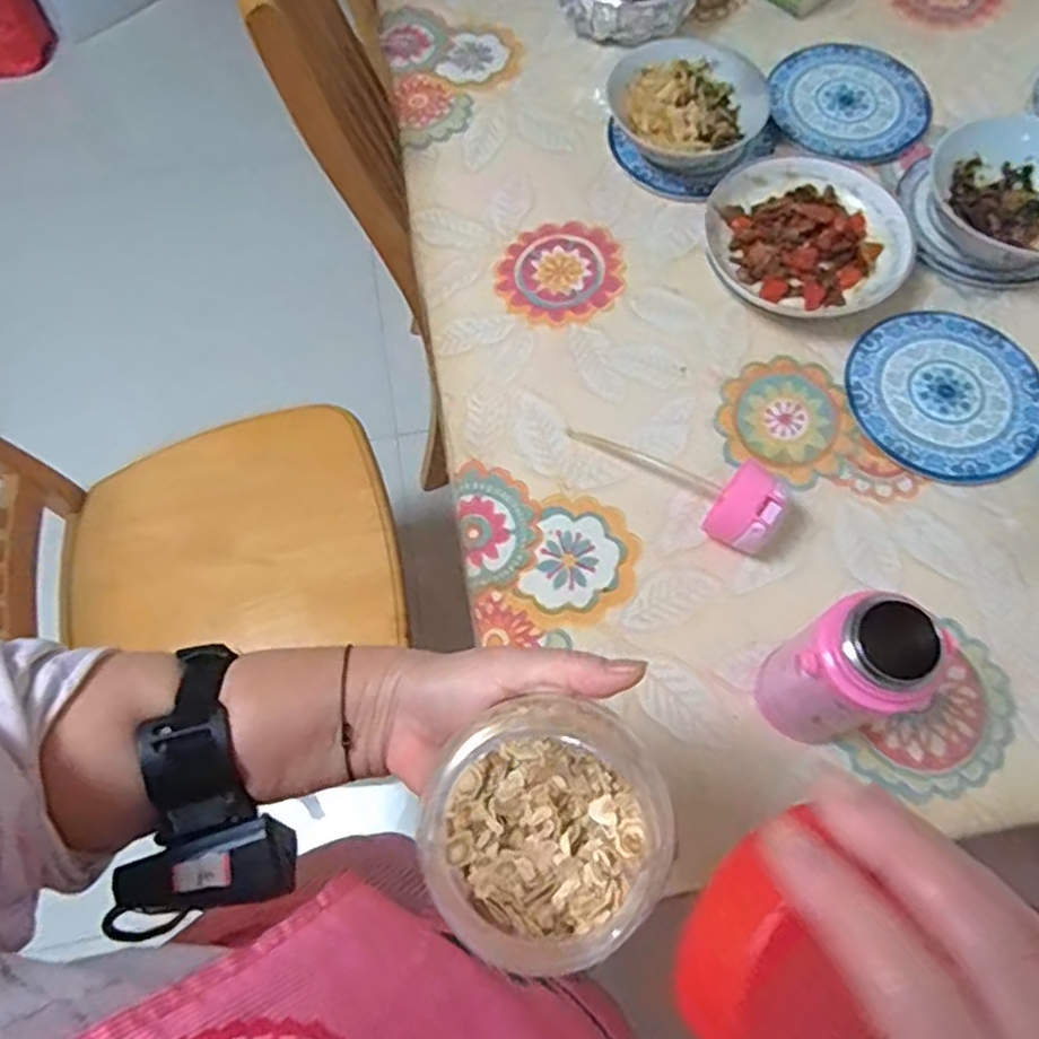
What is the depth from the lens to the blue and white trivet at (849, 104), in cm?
77.1
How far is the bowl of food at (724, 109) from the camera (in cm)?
73.2
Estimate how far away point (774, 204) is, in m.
0.667
